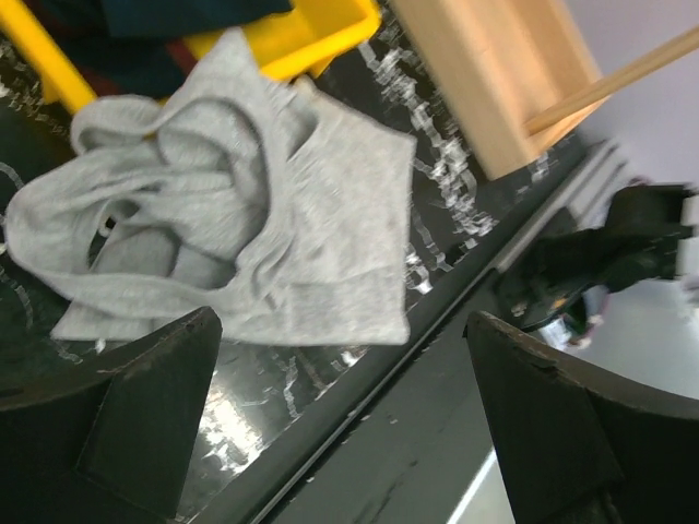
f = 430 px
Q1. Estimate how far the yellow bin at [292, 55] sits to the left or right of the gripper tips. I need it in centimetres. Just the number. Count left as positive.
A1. 4.1

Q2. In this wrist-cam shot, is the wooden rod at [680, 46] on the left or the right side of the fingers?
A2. right

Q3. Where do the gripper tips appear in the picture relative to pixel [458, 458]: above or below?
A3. Above.

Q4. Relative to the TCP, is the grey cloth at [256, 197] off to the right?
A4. Nope.

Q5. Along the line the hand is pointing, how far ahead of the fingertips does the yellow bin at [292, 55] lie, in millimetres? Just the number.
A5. 221

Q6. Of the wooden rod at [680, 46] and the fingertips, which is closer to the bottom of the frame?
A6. The fingertips.

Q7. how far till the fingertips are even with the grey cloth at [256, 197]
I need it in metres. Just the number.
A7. 0.114

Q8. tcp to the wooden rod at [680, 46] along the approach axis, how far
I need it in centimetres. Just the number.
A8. 32.6

